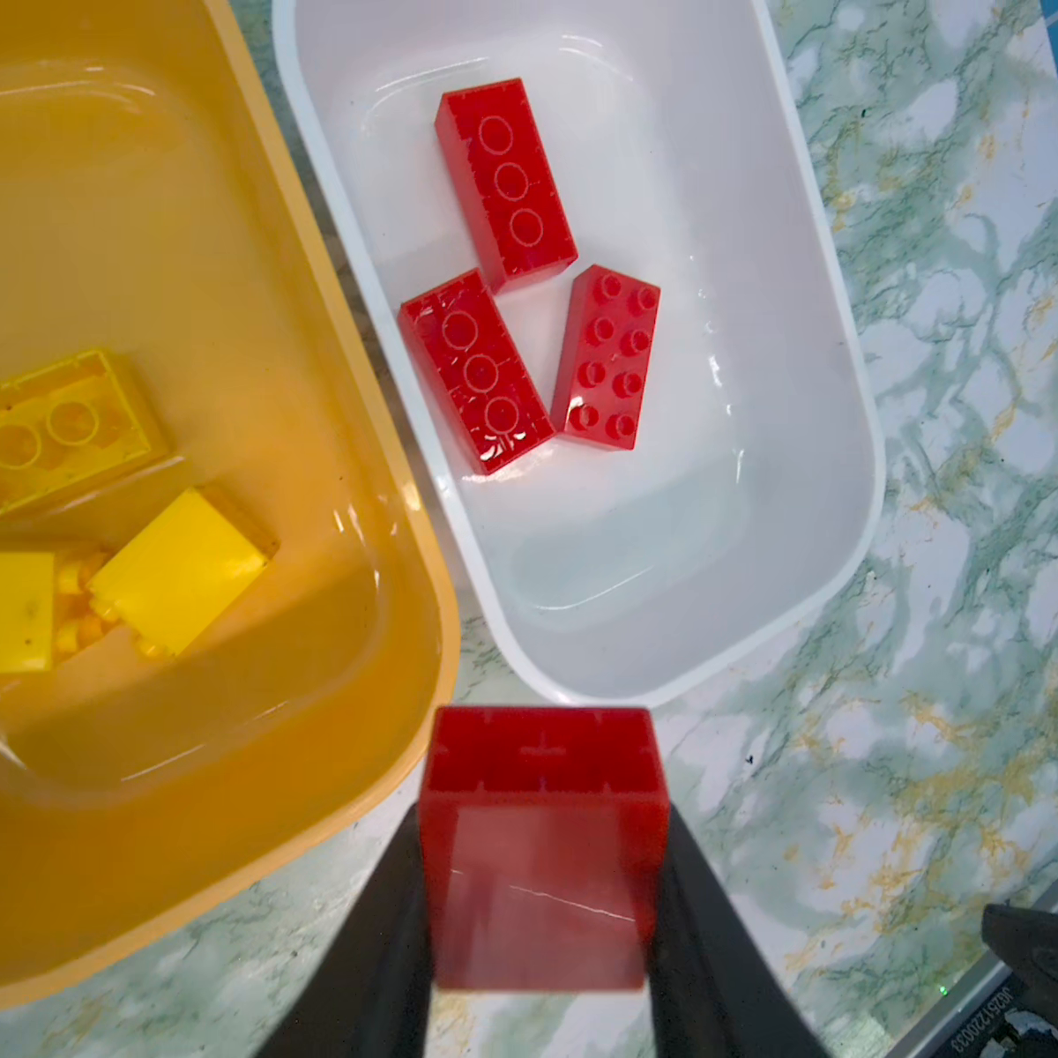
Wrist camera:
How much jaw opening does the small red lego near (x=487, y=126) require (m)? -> 0.036 m
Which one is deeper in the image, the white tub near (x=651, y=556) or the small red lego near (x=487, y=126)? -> the white tub
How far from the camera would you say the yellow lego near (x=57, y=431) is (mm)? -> 173 mm
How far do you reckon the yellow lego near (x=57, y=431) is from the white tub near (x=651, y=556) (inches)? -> 8.5 in
